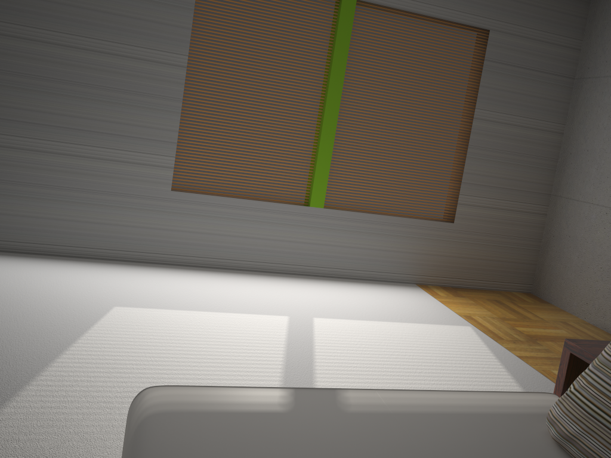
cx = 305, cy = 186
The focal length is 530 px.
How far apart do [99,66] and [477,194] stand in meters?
3.74

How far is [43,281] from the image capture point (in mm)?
3806

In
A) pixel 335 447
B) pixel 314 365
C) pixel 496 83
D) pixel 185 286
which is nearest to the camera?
pixel 335 447

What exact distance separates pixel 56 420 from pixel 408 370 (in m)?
1.98

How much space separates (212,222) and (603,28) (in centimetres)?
422

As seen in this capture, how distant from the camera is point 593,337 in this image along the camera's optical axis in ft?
14.7

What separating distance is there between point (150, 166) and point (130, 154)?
0.19m

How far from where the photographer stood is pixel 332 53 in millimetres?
4841

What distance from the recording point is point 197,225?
4.70 metres

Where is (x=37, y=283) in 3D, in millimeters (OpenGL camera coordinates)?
(-1908, -689, -3753)

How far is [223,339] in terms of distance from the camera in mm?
3300

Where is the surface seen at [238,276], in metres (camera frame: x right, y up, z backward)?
(-0.59, -0.79, -4.67)

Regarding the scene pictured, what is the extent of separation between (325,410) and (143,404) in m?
0.54

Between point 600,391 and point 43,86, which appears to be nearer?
point 600,391

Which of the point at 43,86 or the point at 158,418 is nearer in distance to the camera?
the point at 158,418

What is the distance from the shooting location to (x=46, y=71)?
13.8 feet

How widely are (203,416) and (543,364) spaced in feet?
9.92

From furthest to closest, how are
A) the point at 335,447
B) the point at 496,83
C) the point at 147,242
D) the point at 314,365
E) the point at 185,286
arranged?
the point at 496,83
the point at 147,242
the point at 185,286
the point at 314,365
the point at 335,447

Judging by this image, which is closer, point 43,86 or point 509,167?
point 43,86

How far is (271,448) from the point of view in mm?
1399

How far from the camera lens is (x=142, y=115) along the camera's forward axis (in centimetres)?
445

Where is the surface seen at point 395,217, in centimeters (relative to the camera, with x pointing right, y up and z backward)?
(89, -30, -517)

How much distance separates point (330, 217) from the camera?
5.00 m
